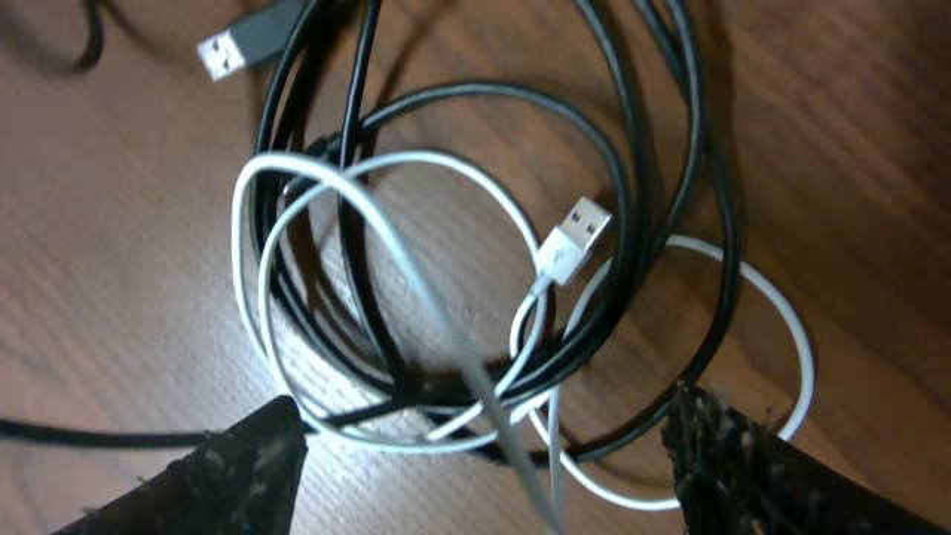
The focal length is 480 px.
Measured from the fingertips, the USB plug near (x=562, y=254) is 71 millimetres away.
